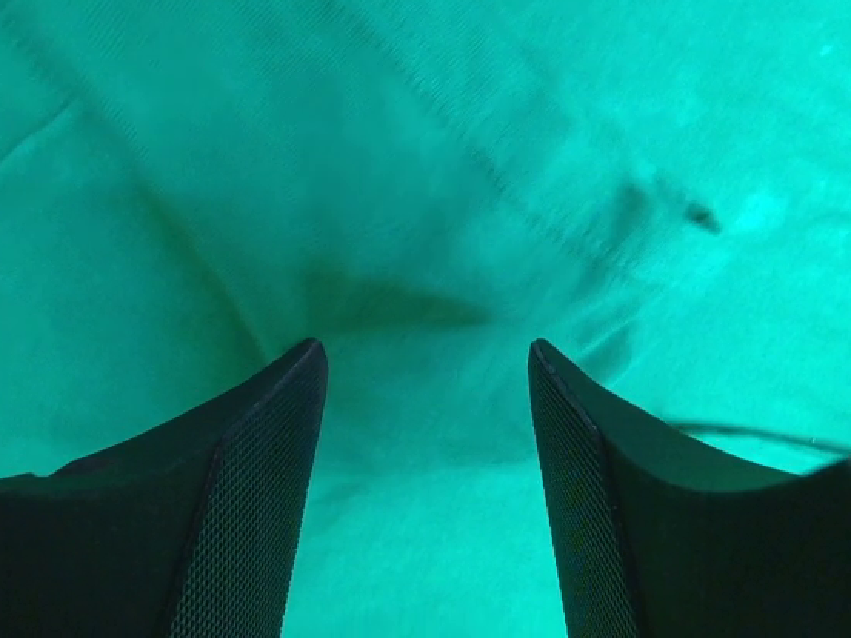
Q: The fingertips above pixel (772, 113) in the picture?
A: No
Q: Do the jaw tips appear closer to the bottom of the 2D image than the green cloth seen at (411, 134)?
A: Yes
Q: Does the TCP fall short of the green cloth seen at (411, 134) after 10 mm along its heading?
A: Yes
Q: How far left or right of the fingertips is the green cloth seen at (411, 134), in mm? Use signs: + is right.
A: -2
